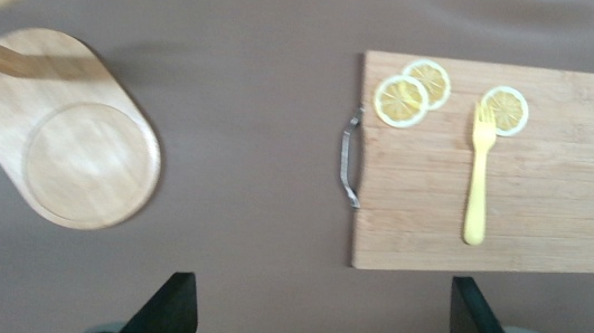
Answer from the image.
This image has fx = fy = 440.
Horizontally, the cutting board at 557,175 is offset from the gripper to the right.
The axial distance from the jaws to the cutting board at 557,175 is 34.2cm.
